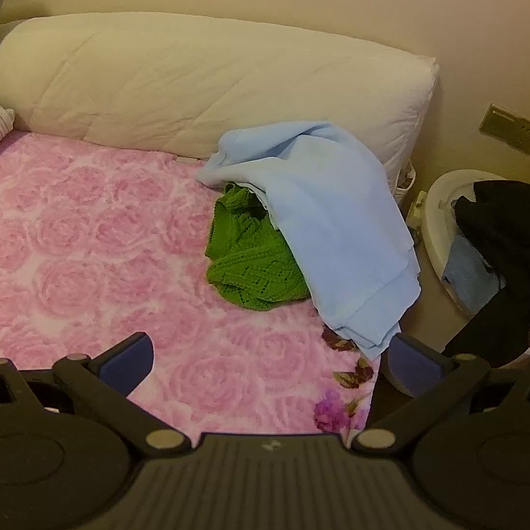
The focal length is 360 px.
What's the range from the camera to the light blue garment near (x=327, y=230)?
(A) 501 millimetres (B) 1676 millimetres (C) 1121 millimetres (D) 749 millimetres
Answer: A
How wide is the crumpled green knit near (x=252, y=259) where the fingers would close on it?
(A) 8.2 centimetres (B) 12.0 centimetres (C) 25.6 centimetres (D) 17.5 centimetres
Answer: B
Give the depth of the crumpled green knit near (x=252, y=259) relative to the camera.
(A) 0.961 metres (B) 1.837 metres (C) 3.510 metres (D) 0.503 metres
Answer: D
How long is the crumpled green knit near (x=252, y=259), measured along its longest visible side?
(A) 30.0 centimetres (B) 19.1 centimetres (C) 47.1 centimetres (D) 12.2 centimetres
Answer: B
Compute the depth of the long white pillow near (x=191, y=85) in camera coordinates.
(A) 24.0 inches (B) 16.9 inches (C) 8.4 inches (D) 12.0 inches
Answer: A
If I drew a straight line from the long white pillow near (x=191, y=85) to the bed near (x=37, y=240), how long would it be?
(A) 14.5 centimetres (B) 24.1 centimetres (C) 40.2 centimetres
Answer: C
